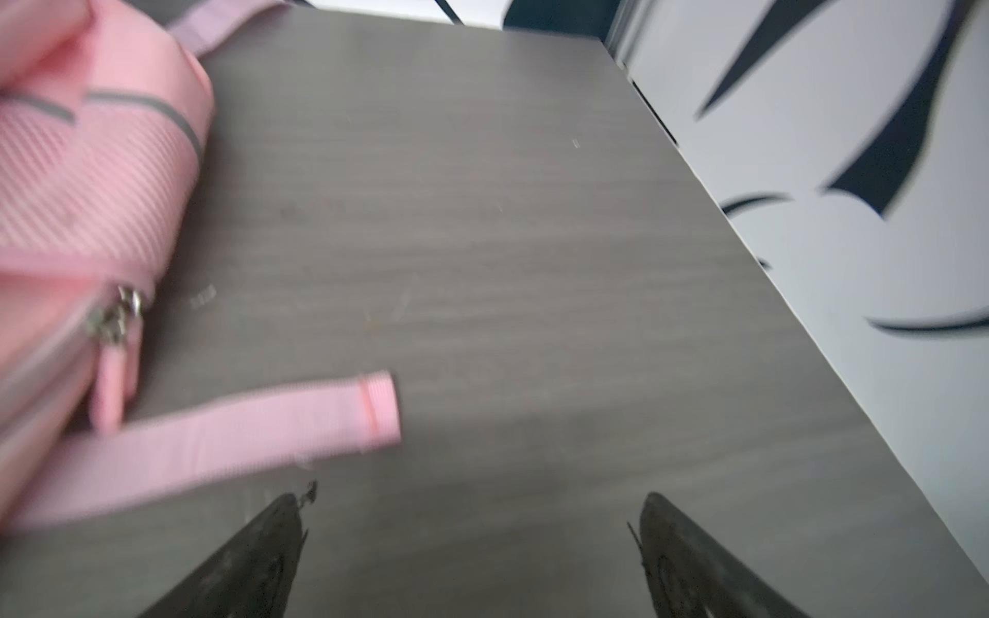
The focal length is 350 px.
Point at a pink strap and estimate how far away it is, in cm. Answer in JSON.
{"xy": [252, 432], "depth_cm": 13.4}
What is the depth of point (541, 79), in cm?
33.6
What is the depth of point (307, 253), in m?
0.180
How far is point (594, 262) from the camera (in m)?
0.215
